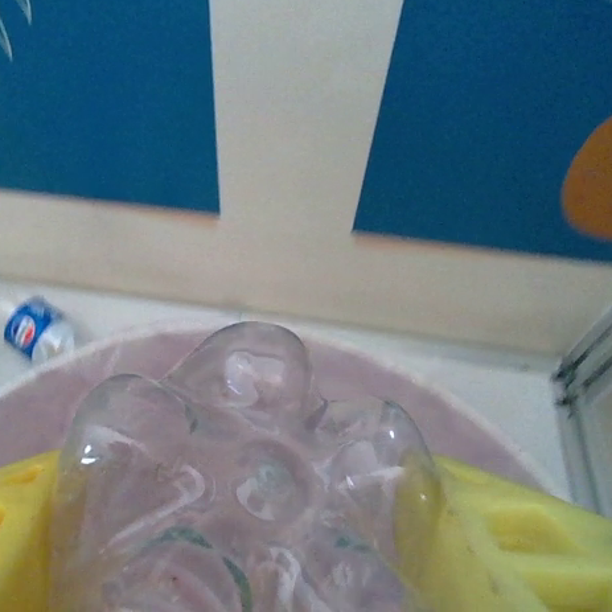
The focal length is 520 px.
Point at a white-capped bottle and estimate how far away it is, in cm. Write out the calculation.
Position in the image: (41, 333)
Opposite edges: (14, 347), (47, 301)
Span in pixels = √((47 - 14)² + (347 - 301)²) = 57 px
Physical span ≈ 5.6 cm
Depth = focal length · physical span / span in pixels = 520 · 5.6 / 57 = 51.1 cm
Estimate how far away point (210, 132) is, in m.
0.422
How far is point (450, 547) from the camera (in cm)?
6.2
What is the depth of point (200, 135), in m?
0.427
